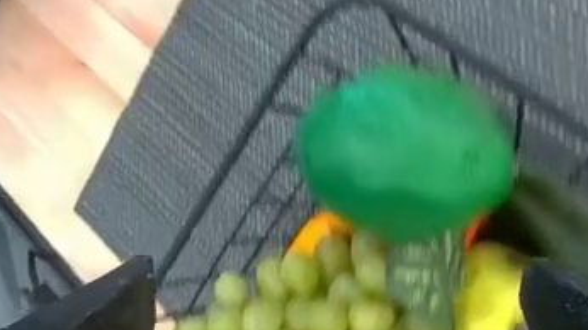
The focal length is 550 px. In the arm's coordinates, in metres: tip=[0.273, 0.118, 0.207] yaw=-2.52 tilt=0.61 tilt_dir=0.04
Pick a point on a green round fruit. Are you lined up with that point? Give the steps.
Green round fruit: at (403, 152)
Where the gripper would land if lowered straight down: (466, 226)
Offset right in the image ~ -0.020 m
Offset up in the image ~ 0.025 m
Image right, in the arm's axes = (cos(yaw), sin(yaw)) = (cos(-2.52), sin(-2.52)) = (-0.813, -0.582)
Image up, in the arm's axes = (-sin(yaw), cos(yaw)) = (0.582, -0.813)
Move = offset right * image right + offset up * image up = -0.020 * (-0.813, -0.582) + 0.025 * (0.582, -0.813) = (0.031, -0.009) m
Goal = tip + move = (0.273, 0.118) + (0.031, -0.009) = (0.304, 0.109) m
Length of the move = sqrt(0.031**2 + (-0.009)**2) = 0.032 m
Lined up (within 0.02 m)? 0.032 >= 0.02, so no
